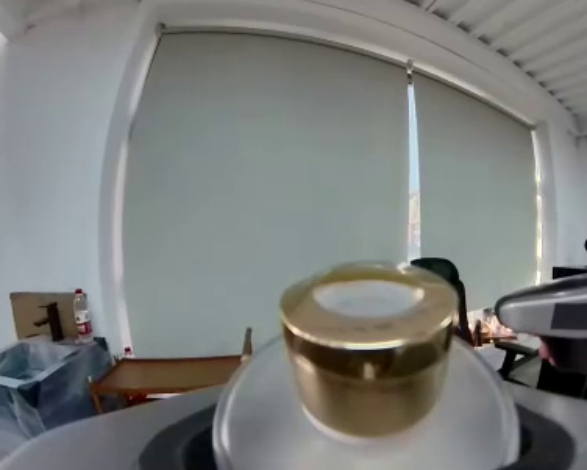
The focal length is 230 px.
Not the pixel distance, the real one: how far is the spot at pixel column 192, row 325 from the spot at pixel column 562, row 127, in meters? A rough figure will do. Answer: 4.4 m or so.
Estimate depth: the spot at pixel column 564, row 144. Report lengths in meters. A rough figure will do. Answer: I'd estimate 1.6 m.
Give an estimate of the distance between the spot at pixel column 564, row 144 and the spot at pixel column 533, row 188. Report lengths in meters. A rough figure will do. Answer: Around 1.0 m.
